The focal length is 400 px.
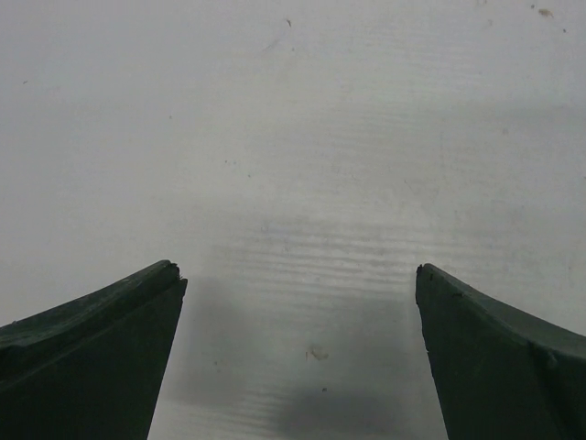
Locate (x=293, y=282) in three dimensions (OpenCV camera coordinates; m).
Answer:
(0.000, 0.027, 0.169)

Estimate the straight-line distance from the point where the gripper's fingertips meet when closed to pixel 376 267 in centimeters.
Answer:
3.6

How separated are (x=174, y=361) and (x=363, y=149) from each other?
124 millimetres

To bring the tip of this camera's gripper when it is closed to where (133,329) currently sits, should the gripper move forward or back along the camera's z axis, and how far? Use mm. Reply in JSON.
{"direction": "back", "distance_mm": 39}

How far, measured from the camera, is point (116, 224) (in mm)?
194

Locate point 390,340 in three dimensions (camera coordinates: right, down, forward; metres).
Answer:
(0.039, 0.048, 0.155)

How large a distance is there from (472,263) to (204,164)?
0.416 feet

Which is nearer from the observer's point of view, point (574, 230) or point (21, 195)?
point (574, 230)

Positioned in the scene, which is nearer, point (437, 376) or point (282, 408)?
point (437, 376)

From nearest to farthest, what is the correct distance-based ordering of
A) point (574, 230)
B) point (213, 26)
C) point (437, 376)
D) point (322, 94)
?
1. point (437, 376)
2. point (574, 230)
3. point (322, 94)
4. point (213, 26)

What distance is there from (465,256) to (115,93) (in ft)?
0.622

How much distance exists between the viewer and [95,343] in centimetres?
9.2

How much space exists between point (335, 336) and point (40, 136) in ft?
0.611

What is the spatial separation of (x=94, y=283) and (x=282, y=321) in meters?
0.092

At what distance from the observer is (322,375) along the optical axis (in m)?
0.158

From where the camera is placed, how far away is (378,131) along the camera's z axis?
0.579ft

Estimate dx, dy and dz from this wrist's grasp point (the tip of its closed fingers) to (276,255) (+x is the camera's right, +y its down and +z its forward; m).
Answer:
(-0.009, -0.003, 0.024)

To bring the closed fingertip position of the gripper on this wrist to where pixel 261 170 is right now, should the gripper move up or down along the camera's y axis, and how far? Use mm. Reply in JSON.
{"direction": "up", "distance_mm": 41}

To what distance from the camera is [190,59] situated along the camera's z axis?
207 mm

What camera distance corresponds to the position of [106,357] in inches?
3.81

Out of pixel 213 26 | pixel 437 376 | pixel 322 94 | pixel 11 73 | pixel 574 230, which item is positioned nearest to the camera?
pixel 437 376

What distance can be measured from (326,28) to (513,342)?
169 millimetres

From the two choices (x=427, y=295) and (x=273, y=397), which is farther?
(x=273, y=397)

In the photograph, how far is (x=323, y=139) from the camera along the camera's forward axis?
0.181 meters

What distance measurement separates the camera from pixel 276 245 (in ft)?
0.572

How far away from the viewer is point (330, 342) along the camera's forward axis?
0.160 metres

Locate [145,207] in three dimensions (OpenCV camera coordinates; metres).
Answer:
(-0.071, -0.006, 0.193)
